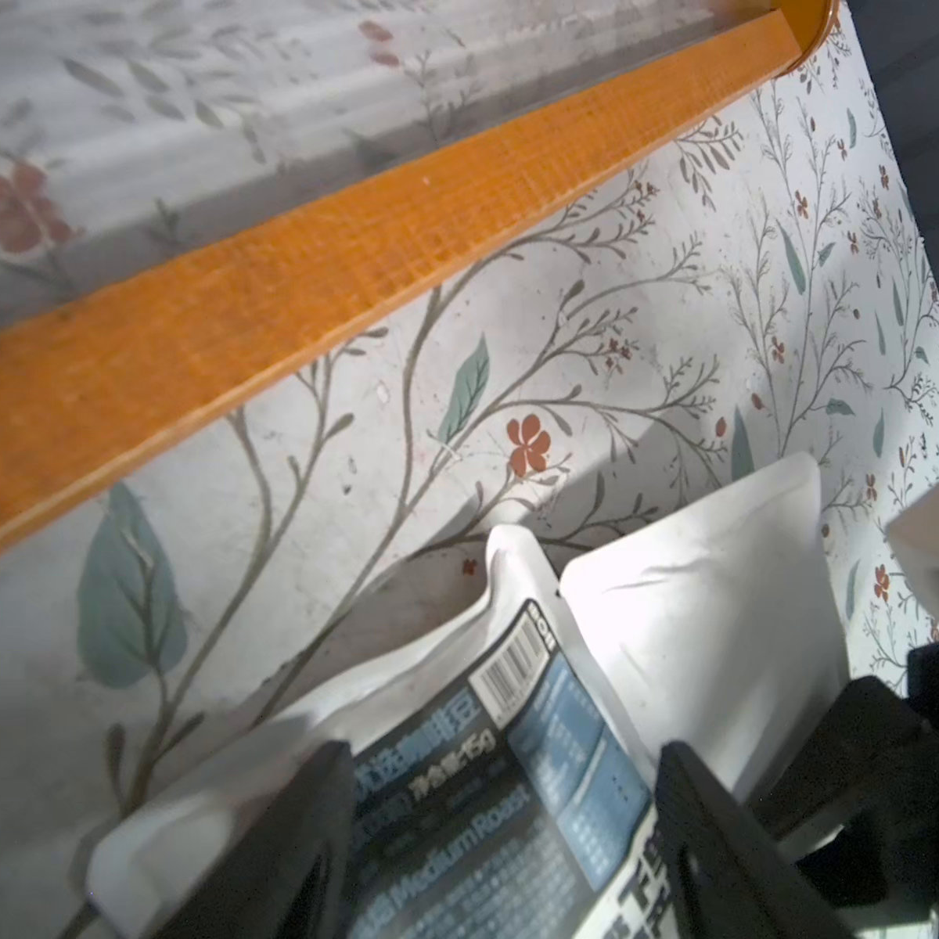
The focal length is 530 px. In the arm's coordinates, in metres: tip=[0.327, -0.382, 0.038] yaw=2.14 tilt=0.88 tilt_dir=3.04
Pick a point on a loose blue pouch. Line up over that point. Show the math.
Loose blue pouch: pixel (483, 821)
Where the gripper would land: (453, 744)
Gap right in the picture ~ 0.006 m
Gap up in the picture ~ -0.015 m
Picture right, in the arm's axes = (cos(yaw), sin(yaw)) = (cos(2.14), sin(2.14)) = (-0.539, 0.842)
Picture up, in the arm's axes = (-sin(yaw), cos(yaw)) = (-0.842, -0.539)
Move = gap right * picture right + gap up * picture up = 0.006 * (-0.539, 0.842) + (-0.015) * (-0.842, -0.539) = (0.009, 0.013) m
Goal = tip + move = (0.327, -0.382) + (0.009, 0.013) = (0.336, -0.369) m
Length of the move = sqrt(0.009**2 + 0.013**2) = 0.016 m
Lined up to begin with (within 0.02 m)? 0.016 < 0.02, so yes
